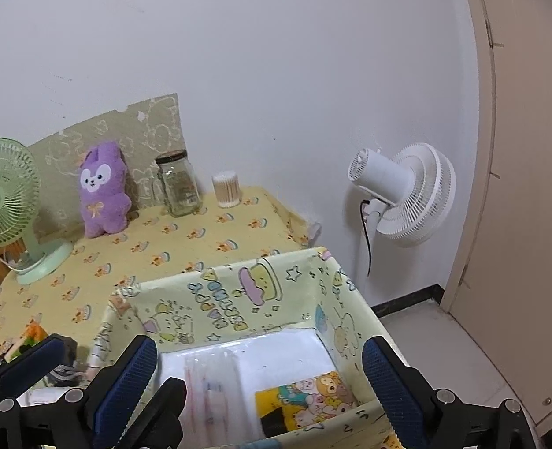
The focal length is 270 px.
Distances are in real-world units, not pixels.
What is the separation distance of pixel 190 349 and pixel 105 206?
1.476 feet

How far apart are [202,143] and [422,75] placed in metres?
0.730

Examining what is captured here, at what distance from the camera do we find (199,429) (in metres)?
0.164

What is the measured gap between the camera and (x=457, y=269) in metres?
1.058

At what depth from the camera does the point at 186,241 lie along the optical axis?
47.7 cm

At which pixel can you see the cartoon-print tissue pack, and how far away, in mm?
(307, 402), 169 mm

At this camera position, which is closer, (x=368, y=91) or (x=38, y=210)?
(x=38, y=210)

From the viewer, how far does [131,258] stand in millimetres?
443

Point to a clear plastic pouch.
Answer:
(213,388)

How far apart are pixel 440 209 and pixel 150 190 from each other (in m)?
0.715

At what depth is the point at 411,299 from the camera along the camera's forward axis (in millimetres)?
1181

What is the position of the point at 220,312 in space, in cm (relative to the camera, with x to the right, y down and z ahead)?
(-5.0, 7.9, 23.1)

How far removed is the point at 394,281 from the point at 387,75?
0.807 meters

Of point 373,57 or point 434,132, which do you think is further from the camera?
point 434,132

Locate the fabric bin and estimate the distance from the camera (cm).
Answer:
(217, 287), 22.3 cm

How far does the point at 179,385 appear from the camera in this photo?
0.094m

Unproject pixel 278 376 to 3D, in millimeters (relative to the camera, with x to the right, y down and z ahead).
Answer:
(4, 136, 217)

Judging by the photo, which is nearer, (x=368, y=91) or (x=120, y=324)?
(x=120, y=324)

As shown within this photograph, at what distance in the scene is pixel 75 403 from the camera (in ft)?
0.167

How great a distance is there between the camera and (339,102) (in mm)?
694

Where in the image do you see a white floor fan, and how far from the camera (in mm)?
[402,196], 635 mm
